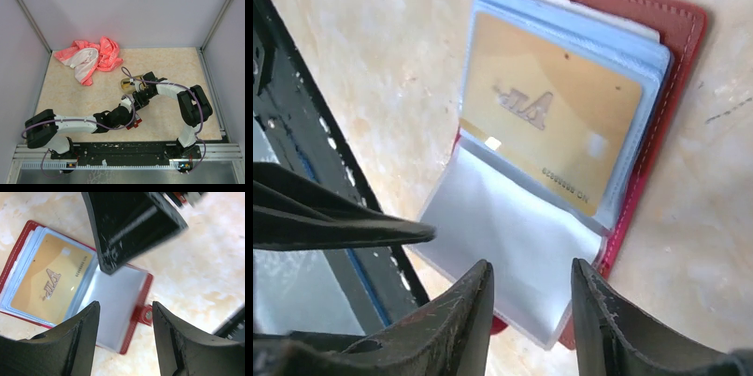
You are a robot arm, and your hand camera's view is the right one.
Is the sleeve at column 506, row 241 still farther away than 0.08 meters along the line the tool tip is pointing?
1: No
2: Yes
Answer:
1
Moving forward 0.1 meters along where it's aimed, does the hand stay short of the gold card at column 558, row 125?
1: No
2: Yes
Answer:
1
Please report the left/right offset of the gold card at column 558, row 125 from the gripper.
Answer:
Right 0.01 meters.
Operator question: is the sleeve at column 506, row 241 to the gripper's left in this view?
1: Yes
2: No
Answer:
1
